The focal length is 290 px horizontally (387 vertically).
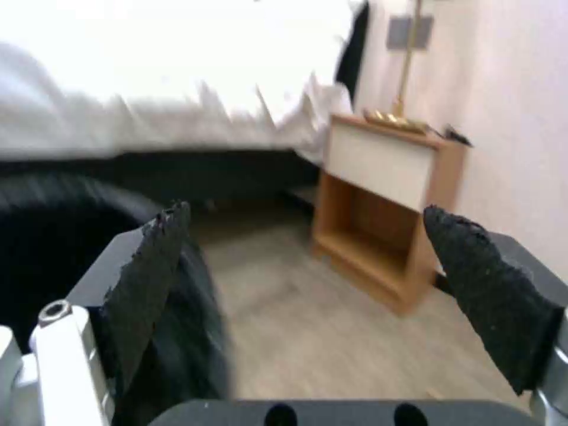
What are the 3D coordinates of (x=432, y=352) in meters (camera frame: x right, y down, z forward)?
(0.424, 0.298, 0.818)

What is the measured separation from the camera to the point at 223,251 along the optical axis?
1.079 meters

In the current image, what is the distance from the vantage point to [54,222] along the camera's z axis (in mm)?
217

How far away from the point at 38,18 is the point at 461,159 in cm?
115.8

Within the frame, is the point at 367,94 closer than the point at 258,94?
No

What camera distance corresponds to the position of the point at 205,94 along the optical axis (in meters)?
0.724

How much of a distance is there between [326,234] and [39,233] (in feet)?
3.410

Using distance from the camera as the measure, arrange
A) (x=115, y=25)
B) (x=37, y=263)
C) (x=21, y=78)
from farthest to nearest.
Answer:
1. (x=115, y=25)
2. (x=21, y=78)
3. (x=37, y=263)

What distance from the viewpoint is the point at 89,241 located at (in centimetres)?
23.4

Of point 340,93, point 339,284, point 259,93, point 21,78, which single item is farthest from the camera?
point 340,93

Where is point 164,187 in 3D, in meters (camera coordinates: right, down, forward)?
(-0.317, -0.053, 0.759)

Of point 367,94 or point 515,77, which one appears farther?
point 367,94

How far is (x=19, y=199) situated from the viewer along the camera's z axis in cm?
20.4

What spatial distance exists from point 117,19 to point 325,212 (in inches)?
32.35

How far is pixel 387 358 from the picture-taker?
2.520ft

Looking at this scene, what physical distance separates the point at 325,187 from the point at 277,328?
0.487 meters

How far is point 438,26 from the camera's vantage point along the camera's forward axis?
110.0 centimetres

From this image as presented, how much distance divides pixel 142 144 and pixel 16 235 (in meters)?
0.478

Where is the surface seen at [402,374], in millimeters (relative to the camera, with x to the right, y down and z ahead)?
(301, 307, 730)

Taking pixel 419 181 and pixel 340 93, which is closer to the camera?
pixel 419 181

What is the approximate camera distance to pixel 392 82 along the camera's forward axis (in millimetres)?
1226

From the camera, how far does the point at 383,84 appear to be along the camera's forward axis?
1254 mm

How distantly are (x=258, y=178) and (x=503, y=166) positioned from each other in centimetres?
84.3
